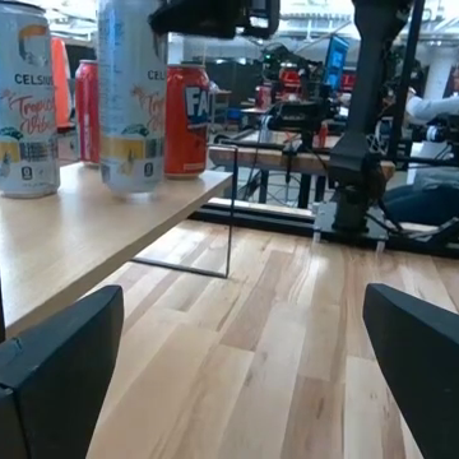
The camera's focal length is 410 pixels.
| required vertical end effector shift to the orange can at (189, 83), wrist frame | 5 centimeters up |
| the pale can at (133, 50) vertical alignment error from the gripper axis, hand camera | 8 centimeters up |
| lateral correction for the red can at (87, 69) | 15 centimeters left |
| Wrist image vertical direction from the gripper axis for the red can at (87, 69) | Up |
